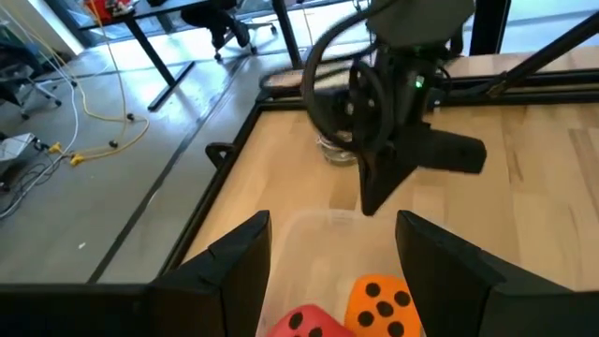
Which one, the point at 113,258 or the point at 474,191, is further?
the point at 113,258

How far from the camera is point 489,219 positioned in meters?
0.46

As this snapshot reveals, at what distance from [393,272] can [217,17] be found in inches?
99.73

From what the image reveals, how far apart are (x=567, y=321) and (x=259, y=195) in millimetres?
564

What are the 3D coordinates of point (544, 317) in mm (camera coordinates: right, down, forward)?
(38, 23, 47)

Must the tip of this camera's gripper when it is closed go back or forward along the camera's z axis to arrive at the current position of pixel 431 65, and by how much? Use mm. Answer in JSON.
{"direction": "forward", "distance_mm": 132}

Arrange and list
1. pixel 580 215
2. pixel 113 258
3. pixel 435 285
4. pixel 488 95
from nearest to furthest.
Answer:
pixel 435 285
pixel 580 215
pixel 488 95
pixel 113 258

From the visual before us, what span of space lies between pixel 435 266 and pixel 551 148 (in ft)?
1.93

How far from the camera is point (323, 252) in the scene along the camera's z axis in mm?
484

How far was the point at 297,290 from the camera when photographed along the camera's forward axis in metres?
0.45

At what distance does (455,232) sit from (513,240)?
0.248ft

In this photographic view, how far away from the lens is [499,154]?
1.731ft

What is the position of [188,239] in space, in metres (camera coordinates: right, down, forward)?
(-0.206, 0.120, 0.550)

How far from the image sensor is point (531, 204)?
458mm

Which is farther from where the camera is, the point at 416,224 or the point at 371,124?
the point at 371,124

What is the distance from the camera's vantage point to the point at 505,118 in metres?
0.58

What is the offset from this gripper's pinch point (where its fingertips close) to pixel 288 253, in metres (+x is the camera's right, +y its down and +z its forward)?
(-0.031, 0.112, 0.386)

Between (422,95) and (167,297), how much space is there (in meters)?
0.25

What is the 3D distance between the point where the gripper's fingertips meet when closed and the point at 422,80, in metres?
0.18

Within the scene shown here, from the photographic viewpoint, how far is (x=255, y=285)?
0.09 metres

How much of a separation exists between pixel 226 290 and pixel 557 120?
0.69m

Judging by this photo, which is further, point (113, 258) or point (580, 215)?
point (113, 258)

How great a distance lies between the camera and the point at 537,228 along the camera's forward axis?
0.43 metres

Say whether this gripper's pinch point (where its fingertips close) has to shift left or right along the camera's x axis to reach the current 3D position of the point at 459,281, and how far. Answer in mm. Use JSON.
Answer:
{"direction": "right", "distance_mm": 26}

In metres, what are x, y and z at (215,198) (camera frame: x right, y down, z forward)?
(-0.174, 0.053, 0.614)

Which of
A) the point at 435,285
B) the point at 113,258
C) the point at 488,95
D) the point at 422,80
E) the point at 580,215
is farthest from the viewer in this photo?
the point at 113,258

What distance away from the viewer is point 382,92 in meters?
0.25
